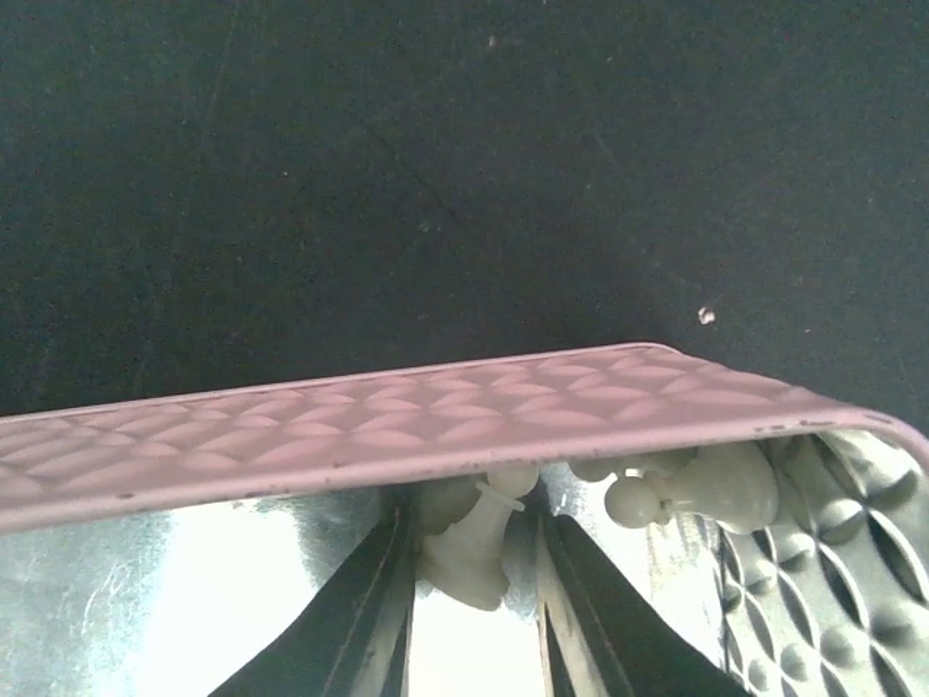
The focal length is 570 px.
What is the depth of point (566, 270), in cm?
9.8
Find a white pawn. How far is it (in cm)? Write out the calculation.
Pixel: (727, 485)
Endpoints: (608, 488), (777, 488)
Size in the image = 777 − 608 = 169 px
Physical size ≈ 2.4 cm
Distance = focal length × physical size / size in the image = 570 × 2.4 / 169 = 8.1 cm
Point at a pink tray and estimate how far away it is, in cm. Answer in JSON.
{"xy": [292, 439], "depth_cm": 6.0}
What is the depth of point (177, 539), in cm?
9.5
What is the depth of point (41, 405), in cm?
9.3
